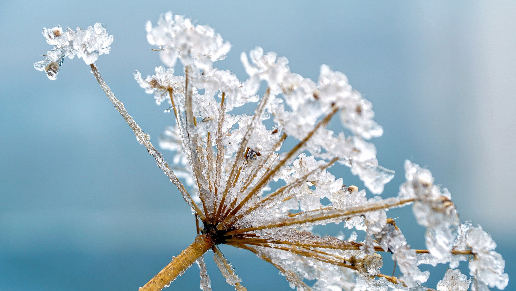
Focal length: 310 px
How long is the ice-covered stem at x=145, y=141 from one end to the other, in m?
0.034

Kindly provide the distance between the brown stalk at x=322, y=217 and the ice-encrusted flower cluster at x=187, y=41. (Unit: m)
0.031

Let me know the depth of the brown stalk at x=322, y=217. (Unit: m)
0.045

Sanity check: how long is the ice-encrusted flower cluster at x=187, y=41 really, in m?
0.012

